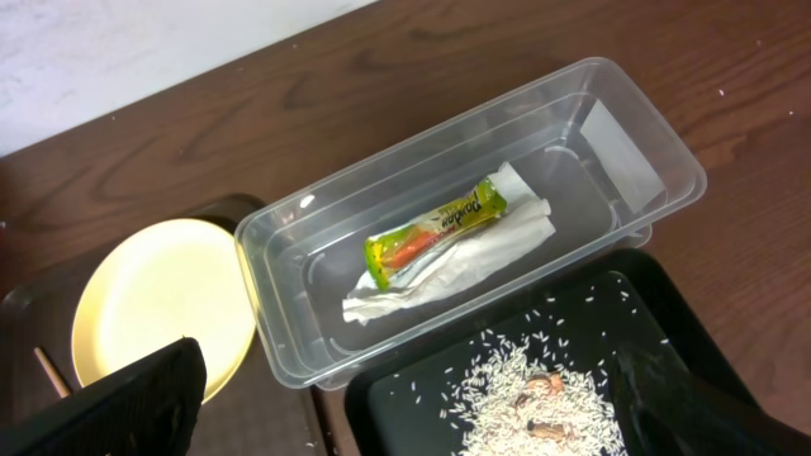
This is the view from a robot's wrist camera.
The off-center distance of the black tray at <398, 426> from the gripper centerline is 0.4 centimeters to the left.
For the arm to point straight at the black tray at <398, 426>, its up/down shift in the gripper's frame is 22.1 centimeters down.
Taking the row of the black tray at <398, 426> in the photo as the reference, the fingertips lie above it.
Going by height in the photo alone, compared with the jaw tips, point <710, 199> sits higher.
